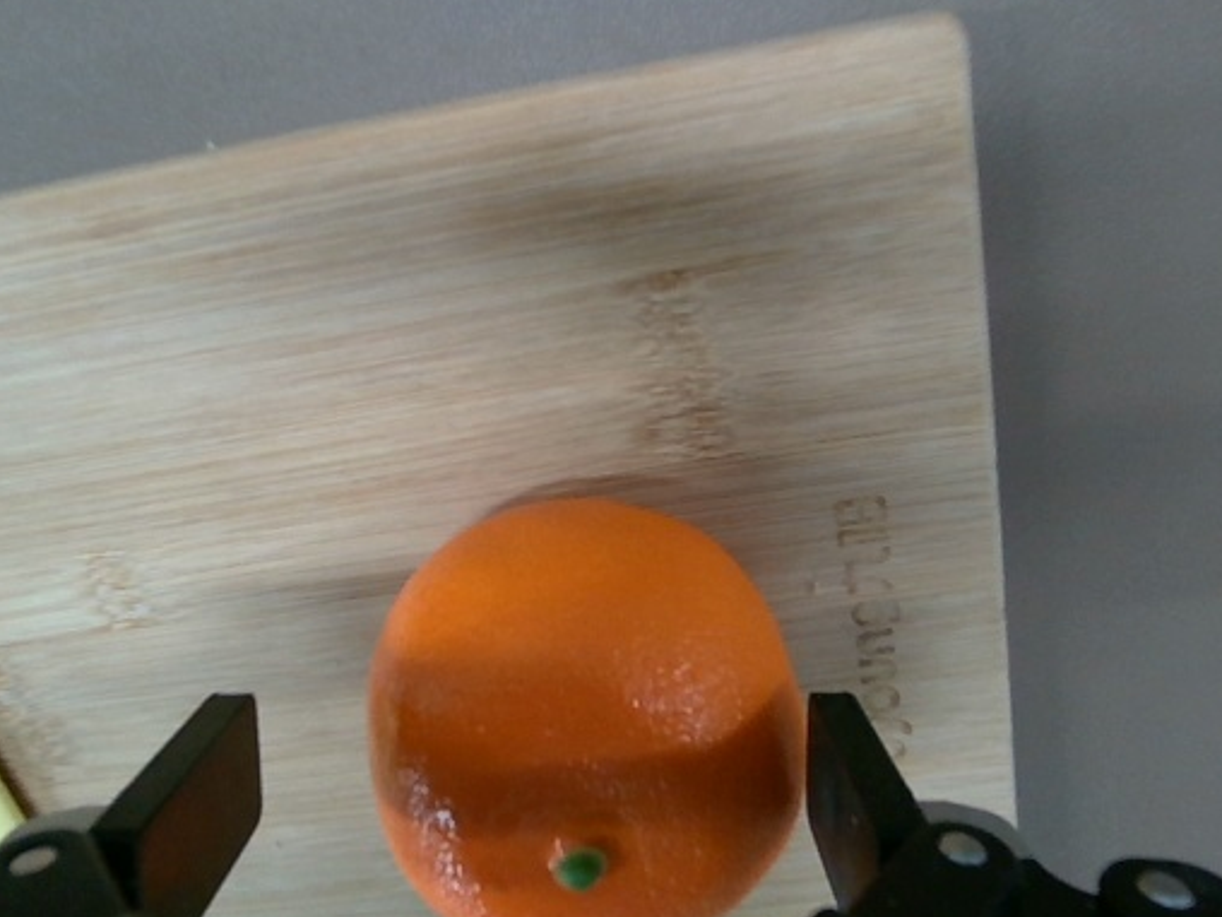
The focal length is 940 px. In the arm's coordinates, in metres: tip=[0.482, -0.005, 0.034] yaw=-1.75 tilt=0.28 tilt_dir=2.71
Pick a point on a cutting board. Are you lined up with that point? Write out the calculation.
Cutting board: at (162, 412)
Where the gripper would land: (536, 714)
Error right in the picture ~ -0.074 m
Error up in the picture ~ 0.045 m
Picture right, in the arm's axes = (cos(yaw), sin(yaw)) = (cos(-1.75), sin(-1.75)) = (-0.178, -0.984)
Picture up, in the arm's axes = (-sin(yaw), cos(yaw)) = (0.984, -0.178)
Move = error right * picture right + error up * picture up = -0.074 * (-0.178, -0.984) + 0.045 * (0.984, -0.178) = (0.057, 0.065) m
Goal = tip + move = (0.482, -0.005) + (0.057, 0.065) = (0.539, 0.060) m
Distance to move = sqrt(0.057**2 + 0.065**2) = 0.086 m
Lined up (within 0.02 m)? 0.086 >= 0.02, so no
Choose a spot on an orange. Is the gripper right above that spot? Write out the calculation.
Orange: at (583, 699)
Where the gripper would land: (536, 714)
Error right in the picture ~ 0.011 m
Error up in the picture ~ 0.023 m
Picture right, in the arm's axes = (cos(yaw), sin(yaw)) = (cos(-1.75), sin(-1.75)) = (-0.178, -0.984)
Picture up, in the arm's axes = (-sin(yaw), cos(yaw)) = (0.984, -0.178)
Move = error right * picture right + error up * picture up = 0.011 * (-0.178, -0.984) + 0.023 * (0.984, -0.178) = (0.021, -0.015) m
Goal = tip + move = (0.482, -0.005) + (0.021, -0.015) = (0.503, -0.020) m
Distance to move = sqrt(0.021**2 + (-0.015)**2) = 0.026 m
Lined up (within 0.02 m)? 0.026 >= 0.02, so no
